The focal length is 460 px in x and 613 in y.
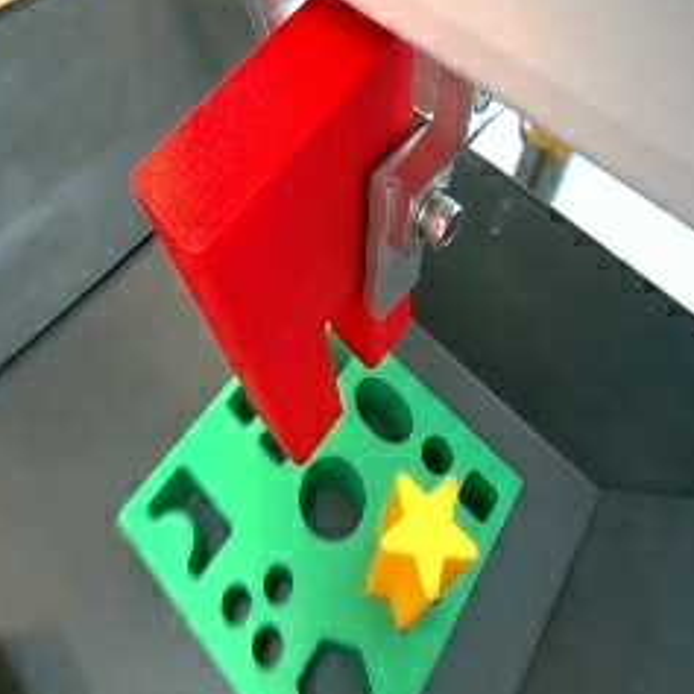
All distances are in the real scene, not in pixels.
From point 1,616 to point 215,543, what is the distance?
6.81 inches

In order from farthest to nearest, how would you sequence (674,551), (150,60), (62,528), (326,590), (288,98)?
(150,60) → (62,528) → (674,551) → (326,590) → (288,98)

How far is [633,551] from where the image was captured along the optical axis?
376mm

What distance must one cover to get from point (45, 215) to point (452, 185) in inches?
16.05

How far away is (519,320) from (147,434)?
355 mm

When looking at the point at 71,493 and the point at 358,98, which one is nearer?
the point at 358,98

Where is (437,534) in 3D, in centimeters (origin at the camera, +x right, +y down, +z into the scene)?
(5.0, 7.8, 25.7)

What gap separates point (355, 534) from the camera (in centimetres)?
35.3

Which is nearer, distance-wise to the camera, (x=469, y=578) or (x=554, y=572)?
(x=469, y=578)

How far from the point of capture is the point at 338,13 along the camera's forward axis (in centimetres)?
11.0

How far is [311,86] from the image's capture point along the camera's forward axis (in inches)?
4.11

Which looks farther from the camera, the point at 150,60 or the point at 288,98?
the point at 150,60

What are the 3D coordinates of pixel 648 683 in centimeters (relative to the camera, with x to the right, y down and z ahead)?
(20.2, 17.0, 31.4)

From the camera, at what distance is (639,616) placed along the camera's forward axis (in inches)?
13.51

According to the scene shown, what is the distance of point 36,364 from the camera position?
0.45m

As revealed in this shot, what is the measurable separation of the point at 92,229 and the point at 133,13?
193 millimetres

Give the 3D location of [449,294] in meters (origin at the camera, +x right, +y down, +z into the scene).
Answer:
(0.102, -0.040, 0.459)

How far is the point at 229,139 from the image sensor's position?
4.03 inches

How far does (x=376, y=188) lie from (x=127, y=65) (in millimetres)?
502

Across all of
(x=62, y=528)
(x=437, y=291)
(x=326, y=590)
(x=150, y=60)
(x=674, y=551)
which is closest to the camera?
(x=326, y=590)

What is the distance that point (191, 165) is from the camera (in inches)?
3.99

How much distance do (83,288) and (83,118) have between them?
137mm

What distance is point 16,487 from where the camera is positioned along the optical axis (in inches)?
15.68
